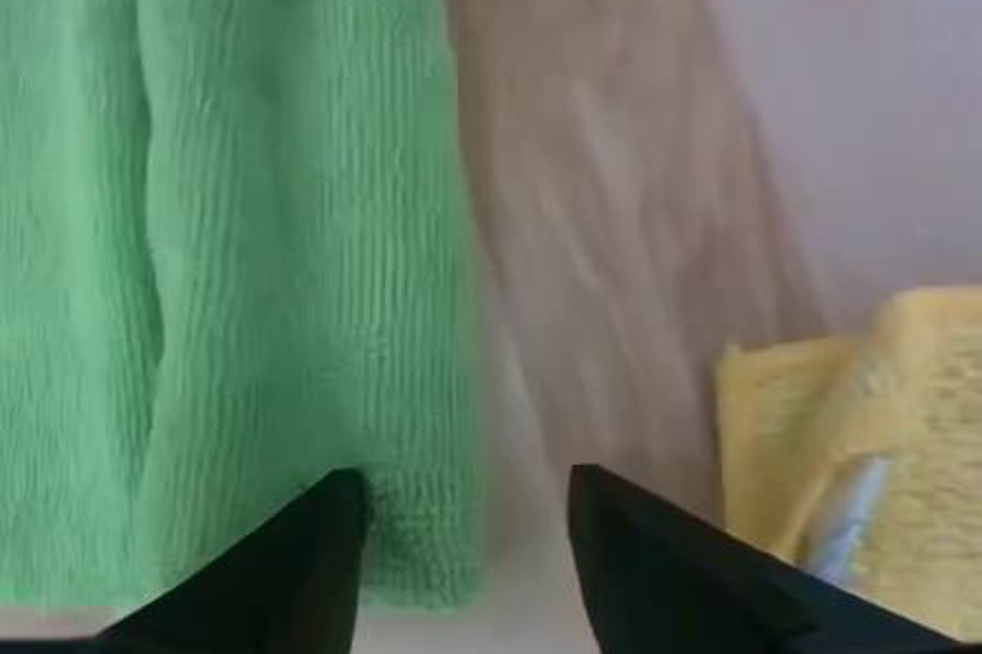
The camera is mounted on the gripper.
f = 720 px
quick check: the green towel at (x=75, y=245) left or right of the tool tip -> Left, I think.
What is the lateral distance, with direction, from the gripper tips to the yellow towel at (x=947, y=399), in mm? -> Close to 71 millimetres to the right.
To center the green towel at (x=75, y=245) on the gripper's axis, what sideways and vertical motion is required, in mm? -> It's 65 millimetres to the left and 35 millimetres up.
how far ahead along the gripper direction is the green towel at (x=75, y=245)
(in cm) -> I'd say 2.6 centimetres.
